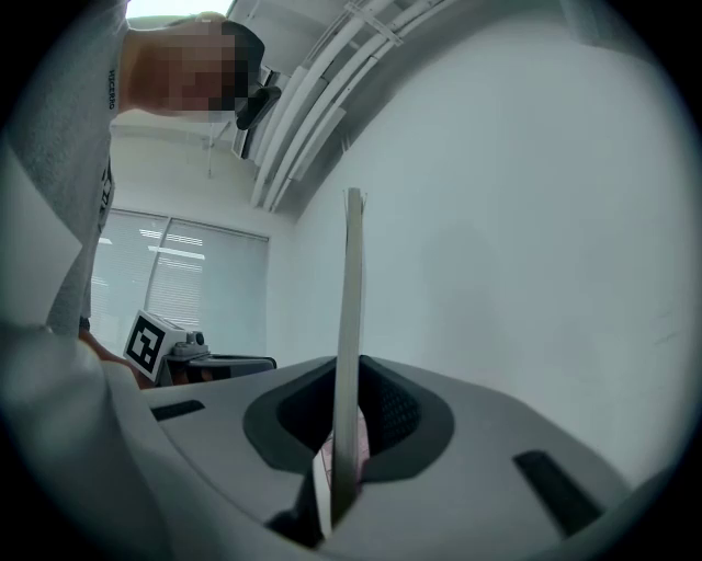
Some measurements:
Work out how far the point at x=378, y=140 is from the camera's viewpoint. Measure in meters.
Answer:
0.796 meters
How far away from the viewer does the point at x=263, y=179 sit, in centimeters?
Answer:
130.3 centimeters
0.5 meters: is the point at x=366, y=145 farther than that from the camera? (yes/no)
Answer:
yes
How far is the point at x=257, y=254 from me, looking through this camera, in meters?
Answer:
1.491 meters
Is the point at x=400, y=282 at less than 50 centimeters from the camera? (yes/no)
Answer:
no
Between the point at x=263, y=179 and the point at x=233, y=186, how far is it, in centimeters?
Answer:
54.1 centimeters
